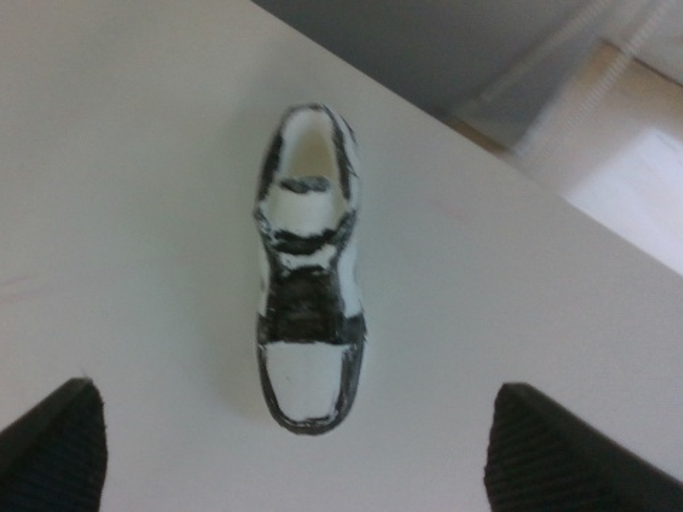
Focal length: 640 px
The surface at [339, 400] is 3.0cm above the work surface.
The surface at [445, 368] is 0.0cm above the work surface.
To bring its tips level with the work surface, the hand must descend 22.8cm.
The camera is 35.0cm above the work surface.
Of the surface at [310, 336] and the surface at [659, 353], the surface at [310, 336] is higher.
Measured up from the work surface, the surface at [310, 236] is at 6.4cm.
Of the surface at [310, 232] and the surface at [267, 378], the surface at [267, 378] is lower.
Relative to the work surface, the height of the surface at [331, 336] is 4.2cm.
